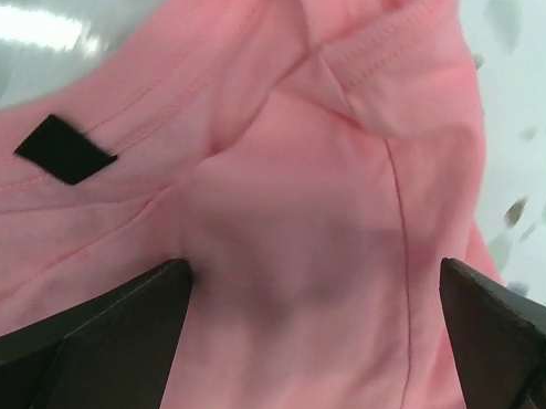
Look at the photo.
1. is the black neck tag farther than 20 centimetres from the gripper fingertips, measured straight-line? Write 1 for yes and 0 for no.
0
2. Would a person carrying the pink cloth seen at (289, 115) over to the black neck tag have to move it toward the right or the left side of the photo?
left
